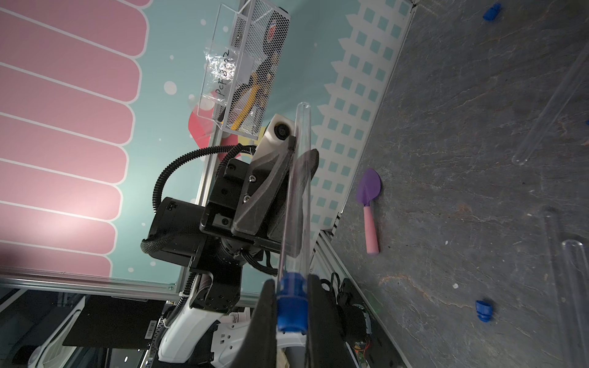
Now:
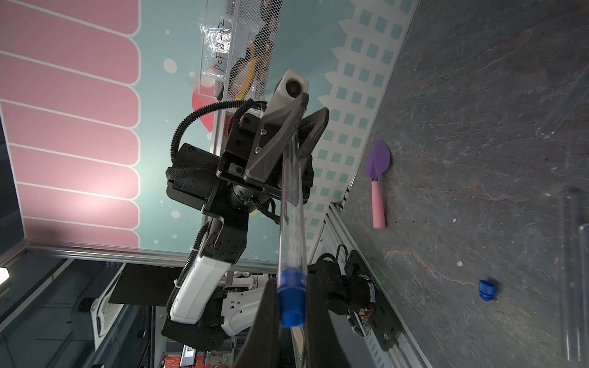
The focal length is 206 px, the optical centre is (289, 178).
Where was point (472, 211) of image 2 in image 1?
[463, 233]
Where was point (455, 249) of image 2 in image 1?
[450, 271]
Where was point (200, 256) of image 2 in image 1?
moved
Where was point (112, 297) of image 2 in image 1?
[67, 339]
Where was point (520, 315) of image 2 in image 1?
[519, 335]
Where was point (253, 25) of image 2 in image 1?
[255, 57]
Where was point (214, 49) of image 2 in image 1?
[216, 76]
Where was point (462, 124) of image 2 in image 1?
[446, 153]
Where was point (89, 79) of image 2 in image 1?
[84, 94]
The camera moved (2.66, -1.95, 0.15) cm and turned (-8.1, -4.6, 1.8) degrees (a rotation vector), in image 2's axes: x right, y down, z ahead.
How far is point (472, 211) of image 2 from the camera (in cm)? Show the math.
Match in image 1: (463, 233)
Lens distortion: small
Without the rotation = (463, 233) rotated by (8.1, 4.6, -1.8) degrees = (489, 200)
Disparity in x = 489 - 472 = 17 px
Pixels from centre = 489 - 289 = 200 px
Depth = (focal length * move right - pixels from centre * move ahead) / disparity = (206 * 2.66 - 200 * 0.15) / 17 = (547.96 - 30) / 17 = 517.96 / 17 = 30.5 cm
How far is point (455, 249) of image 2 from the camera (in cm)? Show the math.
Match in image 1: (450, 271)
Lens distortion: small, but non-square pixels can throw off triangulation
Depth ~ 31.6 cm
